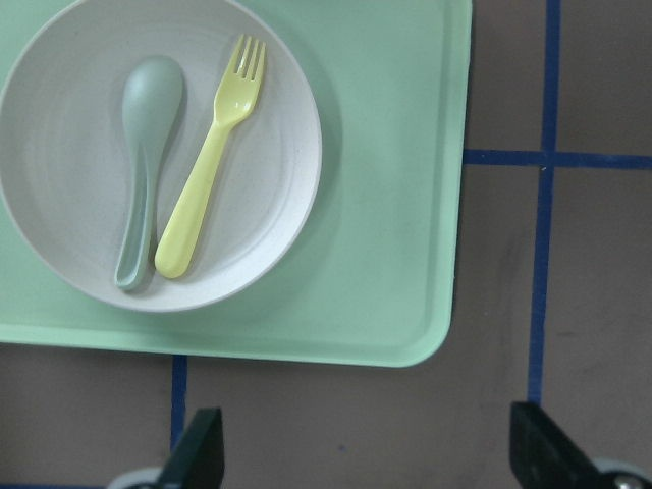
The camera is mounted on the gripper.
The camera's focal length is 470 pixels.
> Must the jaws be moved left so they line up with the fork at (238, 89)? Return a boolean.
True
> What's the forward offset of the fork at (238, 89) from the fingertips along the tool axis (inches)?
Looks like 6.1 inches.
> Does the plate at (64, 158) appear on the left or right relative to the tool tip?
My answer: left.
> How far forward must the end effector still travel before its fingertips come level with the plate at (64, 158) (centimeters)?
That'd be 15.5 centimeters.
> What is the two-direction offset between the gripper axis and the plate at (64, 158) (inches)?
Shift 7.3 inches to the left and 3.9 inches up.
